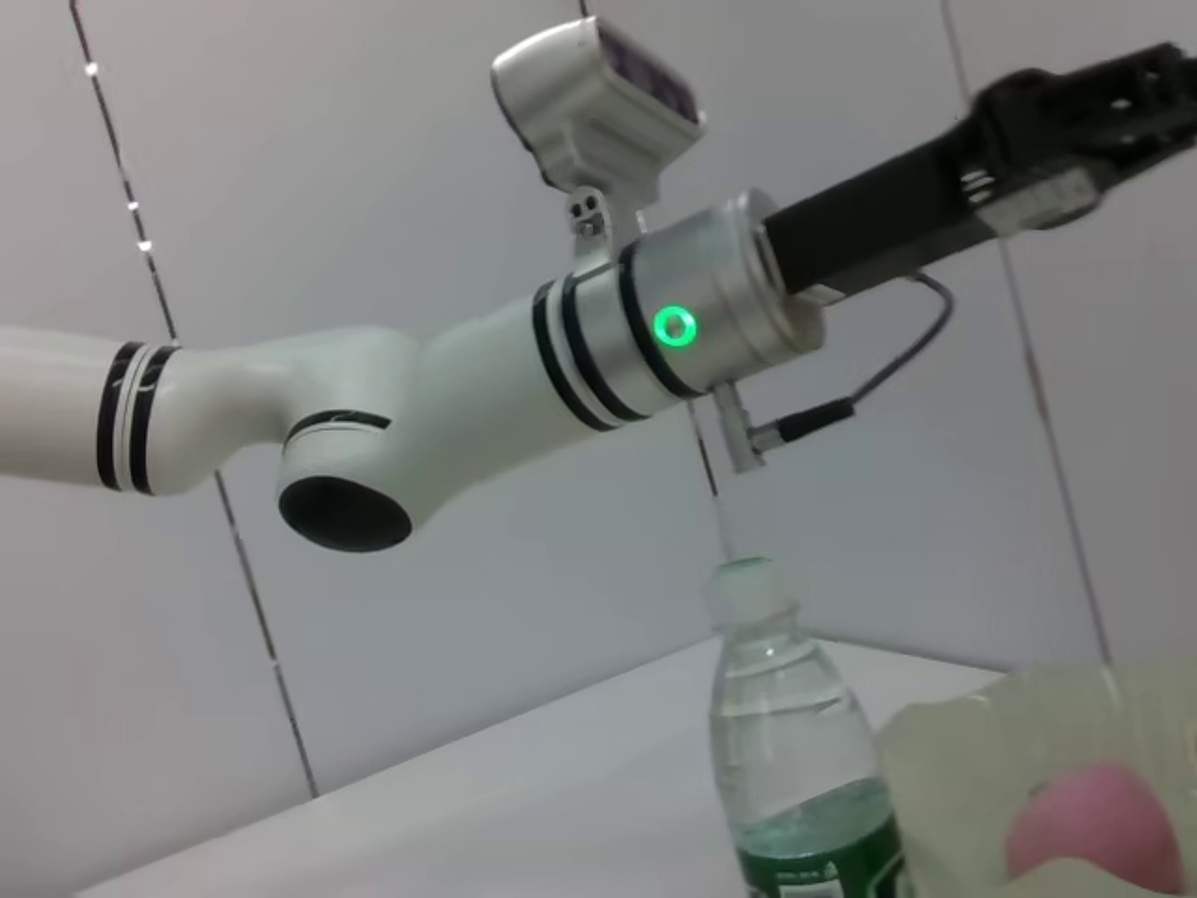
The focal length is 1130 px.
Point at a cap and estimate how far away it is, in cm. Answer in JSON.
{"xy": [745, 590], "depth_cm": 39.3}
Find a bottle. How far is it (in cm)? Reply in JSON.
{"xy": [805, 796], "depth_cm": 38.7}
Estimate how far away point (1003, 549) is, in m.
0.72
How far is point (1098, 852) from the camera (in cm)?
42.8
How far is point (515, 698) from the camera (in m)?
0.96
